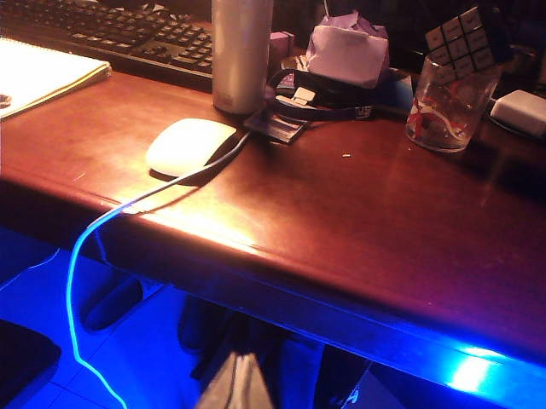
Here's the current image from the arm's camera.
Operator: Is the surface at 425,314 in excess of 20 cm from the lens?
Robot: yes
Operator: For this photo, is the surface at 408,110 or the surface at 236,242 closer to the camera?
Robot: The surface at 236,242 sits closer.
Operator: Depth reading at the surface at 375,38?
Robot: 49.9 cm.
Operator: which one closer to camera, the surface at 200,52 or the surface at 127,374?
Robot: Pretty sure it's the surface at 200,52.
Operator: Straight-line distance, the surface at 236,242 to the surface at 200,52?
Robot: About 36.5 cm, straight-line.
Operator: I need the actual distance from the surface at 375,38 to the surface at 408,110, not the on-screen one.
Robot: My estimate is 10.2 cm.
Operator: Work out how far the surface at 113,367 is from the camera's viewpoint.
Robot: 104.4 cm or so.
